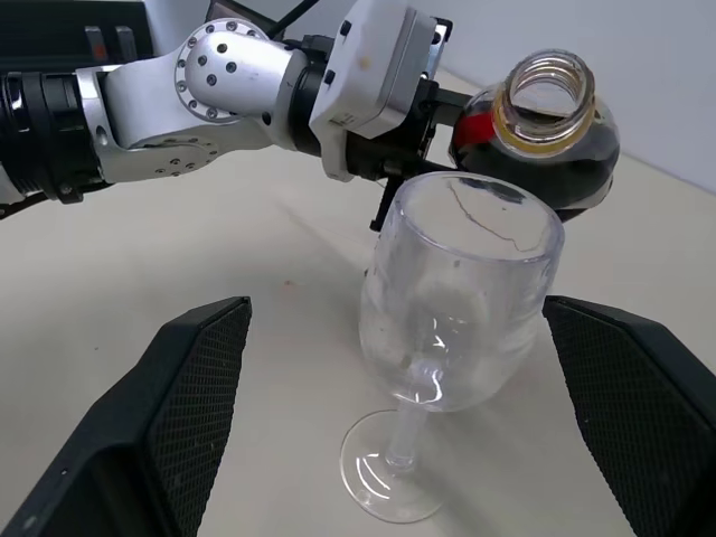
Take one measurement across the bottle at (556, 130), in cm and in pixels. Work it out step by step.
Real size ≈ 6.8 cm
Endpoints: (479, 92), (616, 160)
Size in the image = √((616 - 479)² + (160 - 92)²) = 153 px
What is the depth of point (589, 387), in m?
0.085
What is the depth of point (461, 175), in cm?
16.8
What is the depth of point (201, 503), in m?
0.073
